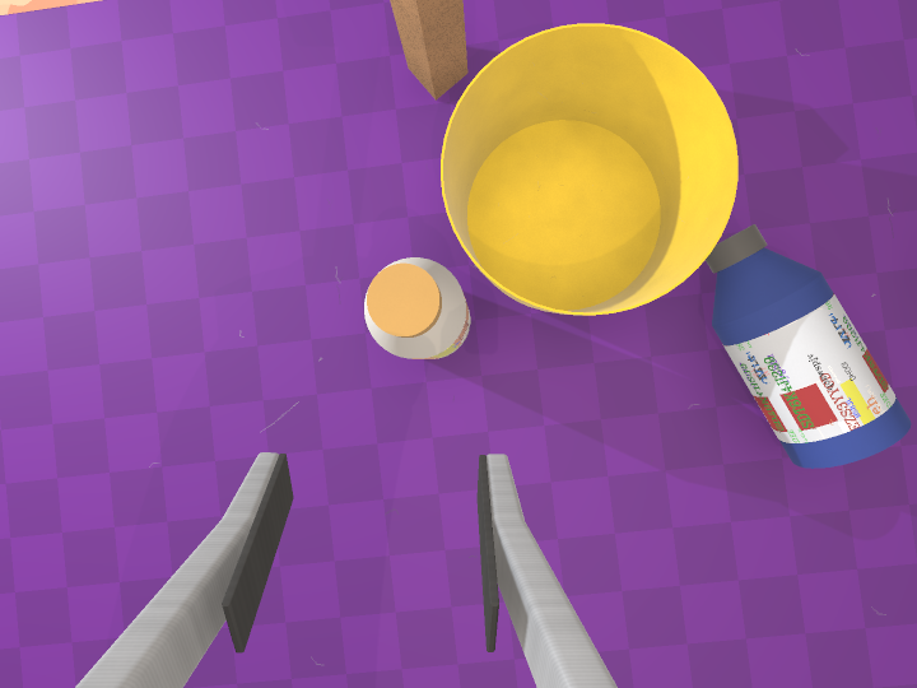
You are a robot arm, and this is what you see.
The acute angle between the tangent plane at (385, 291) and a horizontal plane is 0°.
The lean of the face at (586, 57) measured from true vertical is 6°.
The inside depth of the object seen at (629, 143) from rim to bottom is 8.3 cm.
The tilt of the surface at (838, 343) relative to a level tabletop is 14°.
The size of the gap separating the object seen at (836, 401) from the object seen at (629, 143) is 1.6 cm.
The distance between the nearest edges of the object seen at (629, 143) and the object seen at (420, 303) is 1.1 cm.
